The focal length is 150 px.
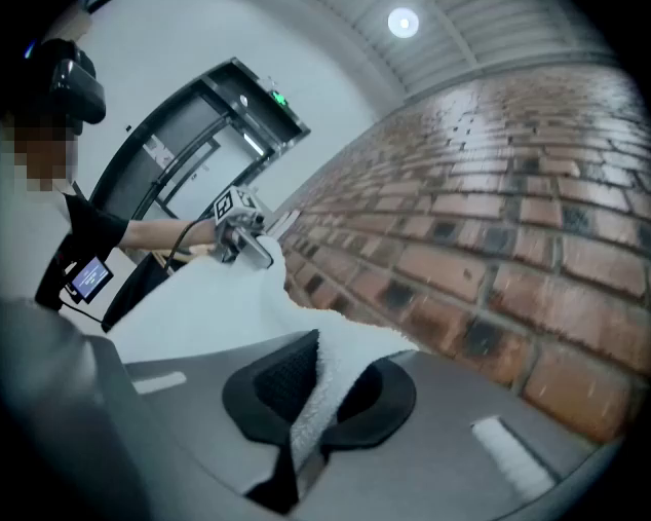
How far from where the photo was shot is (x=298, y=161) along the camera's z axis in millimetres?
1991

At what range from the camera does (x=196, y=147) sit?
4.897ft

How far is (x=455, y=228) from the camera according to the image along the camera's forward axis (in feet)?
0.551

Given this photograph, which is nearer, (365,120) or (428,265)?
(428,265)

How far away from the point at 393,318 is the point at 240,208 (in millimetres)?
318

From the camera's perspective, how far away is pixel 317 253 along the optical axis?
0.387m

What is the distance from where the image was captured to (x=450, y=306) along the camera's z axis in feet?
0.409

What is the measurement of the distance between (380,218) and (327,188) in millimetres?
603

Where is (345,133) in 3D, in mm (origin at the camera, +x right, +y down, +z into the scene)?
(331, -2102, 2117)

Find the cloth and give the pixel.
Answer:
[314,399]

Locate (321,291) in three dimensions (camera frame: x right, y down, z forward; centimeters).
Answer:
(-0.7, 5.6, 27.9)

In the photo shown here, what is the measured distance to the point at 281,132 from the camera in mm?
1812

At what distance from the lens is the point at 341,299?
0.769ft

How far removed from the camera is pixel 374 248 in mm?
260

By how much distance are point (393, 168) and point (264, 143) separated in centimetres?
227.6

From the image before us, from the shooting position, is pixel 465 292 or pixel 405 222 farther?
pixel 405 222

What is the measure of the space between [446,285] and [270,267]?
0.874 ft

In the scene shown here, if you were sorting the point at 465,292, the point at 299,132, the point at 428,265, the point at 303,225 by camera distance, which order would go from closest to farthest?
the point at 465,292
the point at 428,265
the point at 303,225
the point at 299,132
